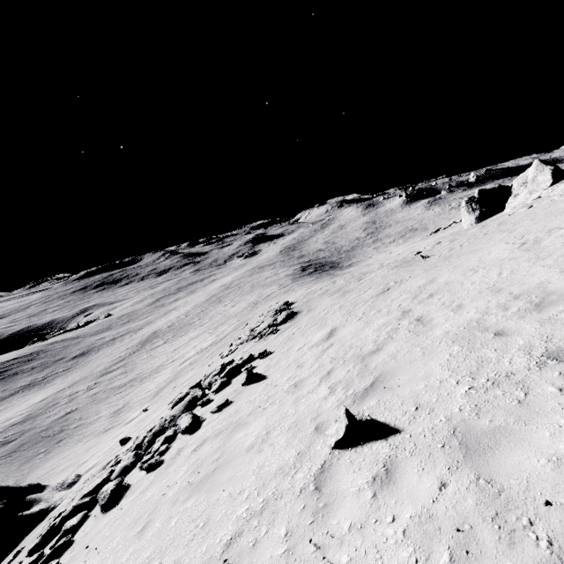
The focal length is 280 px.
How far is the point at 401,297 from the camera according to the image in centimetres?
1201

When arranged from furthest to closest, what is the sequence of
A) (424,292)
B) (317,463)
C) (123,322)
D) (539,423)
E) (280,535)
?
1. (123,322)
2. (424,292)
3. (317,463)
4. (280,535)
5. (539,423)

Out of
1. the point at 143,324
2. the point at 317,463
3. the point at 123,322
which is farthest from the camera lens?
the point at 123,322

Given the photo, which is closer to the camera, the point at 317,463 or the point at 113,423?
the point at 317,463

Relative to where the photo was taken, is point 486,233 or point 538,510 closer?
point 538,510

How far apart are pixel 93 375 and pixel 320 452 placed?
3844cm

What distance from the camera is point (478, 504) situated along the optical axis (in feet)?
9.89

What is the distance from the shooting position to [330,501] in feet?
13.2

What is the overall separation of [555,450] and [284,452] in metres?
4.25

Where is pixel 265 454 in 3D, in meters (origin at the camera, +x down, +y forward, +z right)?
(3.66, 5.99, -0.35)

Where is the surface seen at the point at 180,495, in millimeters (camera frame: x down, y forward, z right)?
(4742, 6258, -2259)

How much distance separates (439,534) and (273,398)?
5.98 meters

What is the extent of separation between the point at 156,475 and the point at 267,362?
5735 mm

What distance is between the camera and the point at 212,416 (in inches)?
391

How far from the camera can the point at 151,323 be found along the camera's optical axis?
5744 centimetres

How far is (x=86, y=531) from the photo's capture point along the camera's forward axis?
25.1ft

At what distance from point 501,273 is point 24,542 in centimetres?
1964

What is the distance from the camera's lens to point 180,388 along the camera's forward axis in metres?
20.2

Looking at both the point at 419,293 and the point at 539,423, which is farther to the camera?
the point at 419,293

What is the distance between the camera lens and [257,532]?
4184 millimetres

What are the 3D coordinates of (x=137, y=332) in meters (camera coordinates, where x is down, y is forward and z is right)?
(9.53, 53.03, -27.10)

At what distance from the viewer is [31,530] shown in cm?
1140

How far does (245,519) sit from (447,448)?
3322 mm
